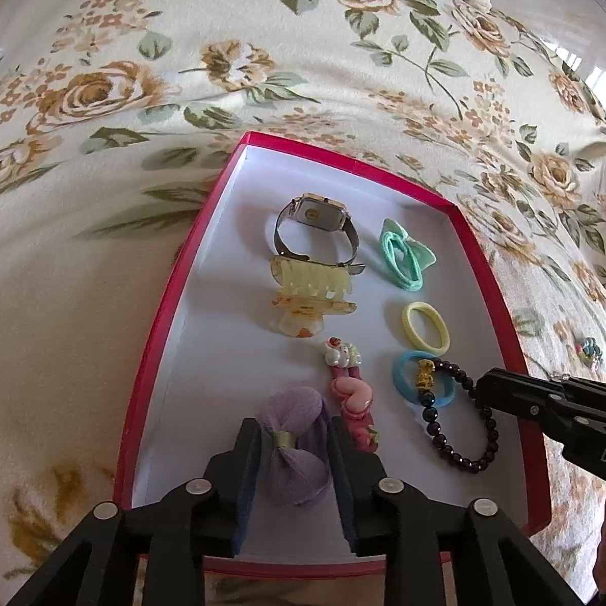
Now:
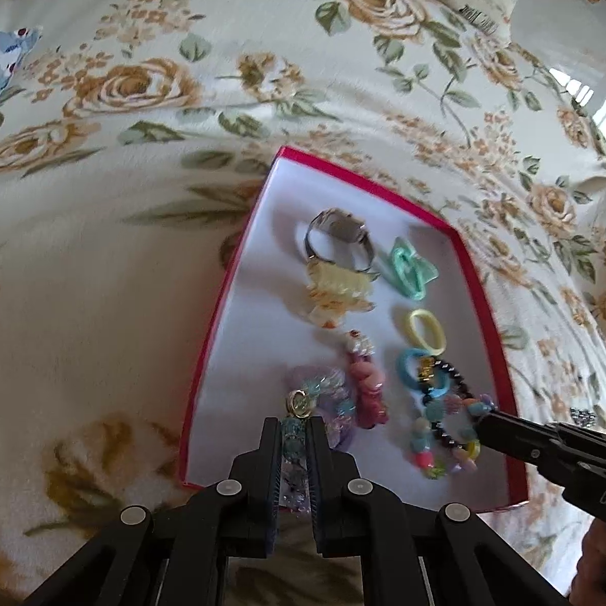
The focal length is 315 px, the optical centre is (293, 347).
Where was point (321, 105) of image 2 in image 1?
[297, 88]
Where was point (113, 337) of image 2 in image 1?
[61, 372]
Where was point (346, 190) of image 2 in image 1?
[325, 173]
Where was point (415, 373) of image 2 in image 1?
[413, 381]
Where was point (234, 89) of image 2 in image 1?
[200, 81]
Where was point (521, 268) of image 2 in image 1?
[529, 243]
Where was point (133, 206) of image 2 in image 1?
[86, 220]
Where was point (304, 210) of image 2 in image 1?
[276, 200]
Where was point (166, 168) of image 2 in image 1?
[126, 174]
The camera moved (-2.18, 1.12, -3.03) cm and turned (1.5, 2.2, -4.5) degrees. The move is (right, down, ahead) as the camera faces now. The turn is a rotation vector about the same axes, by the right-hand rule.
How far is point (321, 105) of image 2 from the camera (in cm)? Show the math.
In image 1: (297, 88)
Lens distortion: too large to triangulate
Depth: about 37.2 cm
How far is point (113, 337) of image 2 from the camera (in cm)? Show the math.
In image 1: (61, 372)
Lens distortion: too large to triangulate
Depth: about 14.6 cm
